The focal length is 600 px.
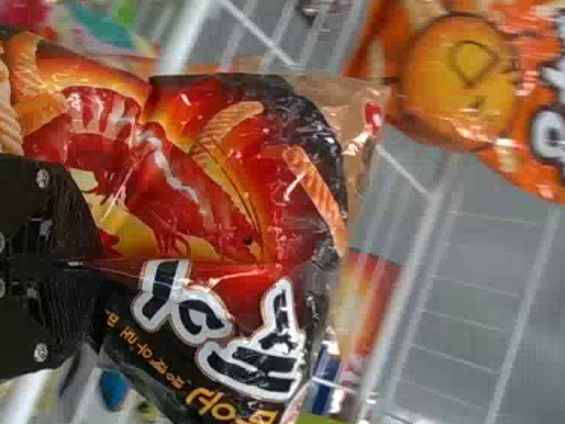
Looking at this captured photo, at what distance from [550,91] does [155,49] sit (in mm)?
343

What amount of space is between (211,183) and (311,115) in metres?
0.043

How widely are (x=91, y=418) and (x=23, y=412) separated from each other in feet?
0.692

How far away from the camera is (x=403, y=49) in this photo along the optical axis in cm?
35.7

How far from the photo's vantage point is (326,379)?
16.34 inches

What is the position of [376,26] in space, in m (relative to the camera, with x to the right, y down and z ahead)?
(0.057, -0.112, 0.369)

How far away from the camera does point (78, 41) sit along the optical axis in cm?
49.5

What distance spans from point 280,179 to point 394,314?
279mm

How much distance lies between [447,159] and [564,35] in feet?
0.453

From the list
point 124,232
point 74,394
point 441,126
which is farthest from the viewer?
point 74,394

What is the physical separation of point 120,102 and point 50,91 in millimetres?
22

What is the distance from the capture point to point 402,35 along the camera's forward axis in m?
0.360

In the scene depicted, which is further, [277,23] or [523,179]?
[277,23]

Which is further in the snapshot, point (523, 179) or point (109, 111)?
point (523, 179)

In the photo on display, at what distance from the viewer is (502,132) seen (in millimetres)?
349

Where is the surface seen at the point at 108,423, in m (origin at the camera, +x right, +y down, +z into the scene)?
(-0.133, 0.162, 0.446)

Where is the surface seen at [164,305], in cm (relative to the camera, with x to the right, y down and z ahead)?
(-3.3, 2.6, 16.5)

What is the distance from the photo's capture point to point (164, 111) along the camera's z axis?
0.200 metres

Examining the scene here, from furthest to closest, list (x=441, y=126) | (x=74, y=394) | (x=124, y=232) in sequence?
(x=74, y=394) → (x=441, y=126) → (x=124, y=232)

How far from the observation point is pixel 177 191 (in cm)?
19.4

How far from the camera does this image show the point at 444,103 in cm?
34.9

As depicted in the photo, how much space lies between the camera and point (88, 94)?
19.2 centimetres
